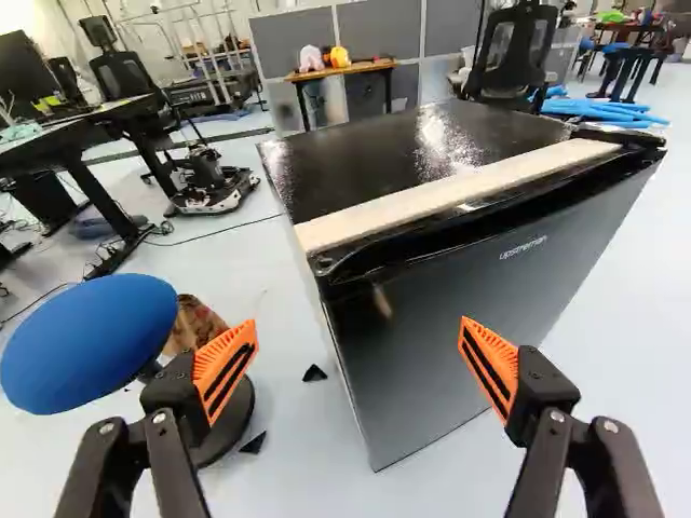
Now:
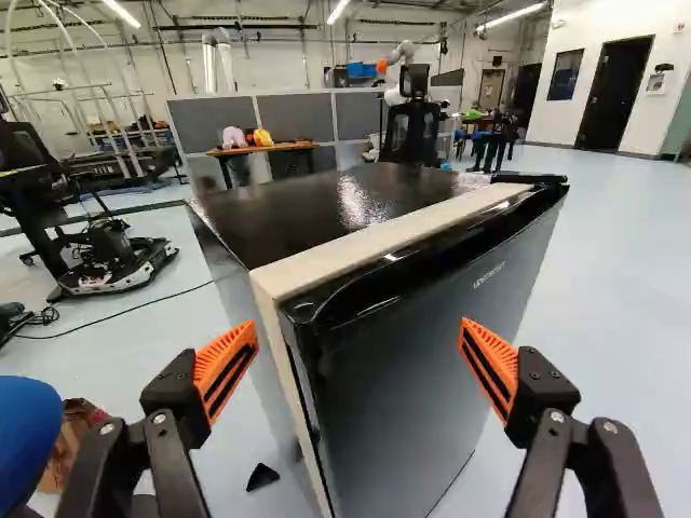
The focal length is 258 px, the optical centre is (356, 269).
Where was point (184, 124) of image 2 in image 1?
[263, 47]
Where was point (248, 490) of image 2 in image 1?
[304, 381]
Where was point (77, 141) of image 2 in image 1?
[174, 66]
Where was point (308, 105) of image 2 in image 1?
[394, 12]
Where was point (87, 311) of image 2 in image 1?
[194, 227]
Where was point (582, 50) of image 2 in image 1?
out of view
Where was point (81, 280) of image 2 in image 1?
[187, 201]
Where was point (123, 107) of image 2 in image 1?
[211, 26]
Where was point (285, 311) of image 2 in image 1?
[311, 263]
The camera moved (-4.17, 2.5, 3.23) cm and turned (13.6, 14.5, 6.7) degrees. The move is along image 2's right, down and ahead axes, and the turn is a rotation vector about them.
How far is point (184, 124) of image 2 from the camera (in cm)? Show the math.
Match in image 1: (263, 47)
Lens distortion: small
Without the rotation = (263, 47) rotated by (-13.6, -14.5, -6.7) degrees = (180, 131)
Shift in y = 131 - 124 = 7 px, too small to triangulate
Depth by eye: about 236.6 cm
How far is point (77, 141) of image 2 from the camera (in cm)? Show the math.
Match in image 1: (174, 66)
Lens distortion: too large to triangulate
Depth by eye: about 462.9 cm
